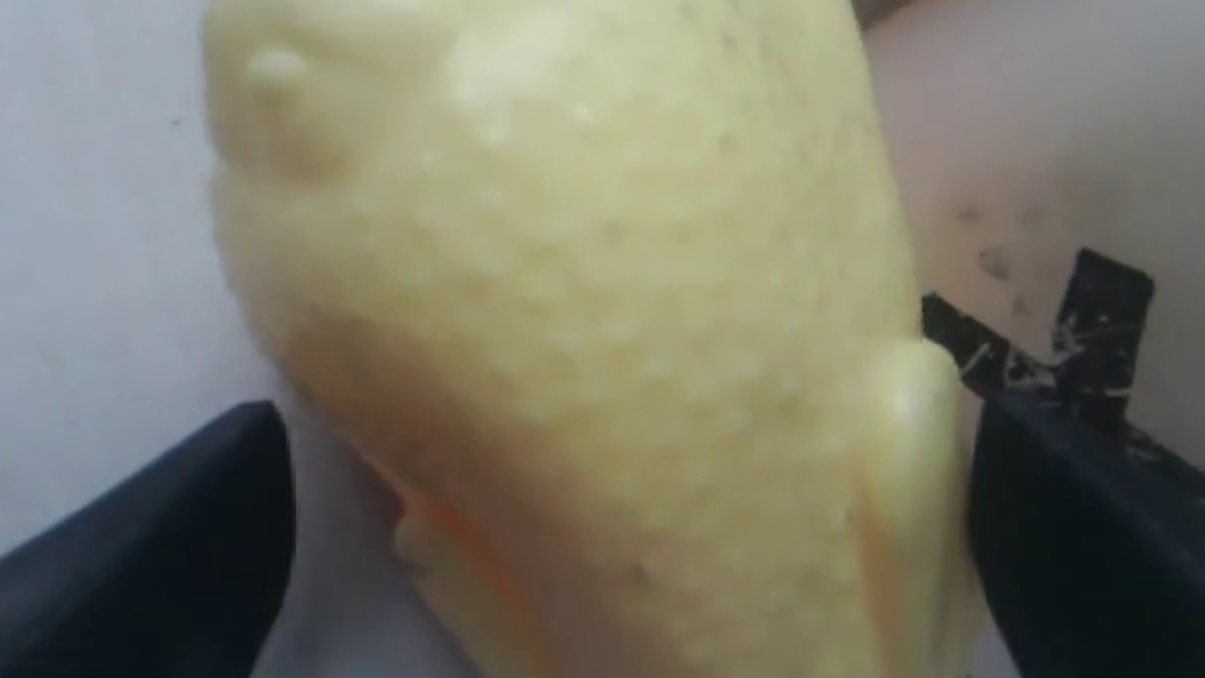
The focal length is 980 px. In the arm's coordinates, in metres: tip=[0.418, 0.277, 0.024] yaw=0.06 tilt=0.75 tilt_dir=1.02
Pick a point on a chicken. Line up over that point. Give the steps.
Chicken: pixel (563, 237)
Going straight down, the gripper lands at: (628, 467)
Offset right in the image ≈ -0.024 m
Offset up in the image ≈ 0.020 m
Image right, in the arm's axes = (cos(yaw), sin(yaw)) = (cos(0.06), sin(0.06)) = (0.998, 0.060)
Image up, in the arm's axes = (-sin(yaw), cos(yaw)) = (-0.060, 0.998)
Move = offset right × image right + offset up × image up = -0.024 × (0.998, 0.060) + 0.020 × (-0.060, 0.998) = (-0.025, 0.019) m
New position = tip + move = (0.418, 0.277) + (-0.025, 0.019) = (0.393, 0.296) m
Distance to move = √((-0.025)² + 0.019²) = 0.031 m
Lined up before the move (within 0.02 m)? 0.031 ≥ 0.02, so no
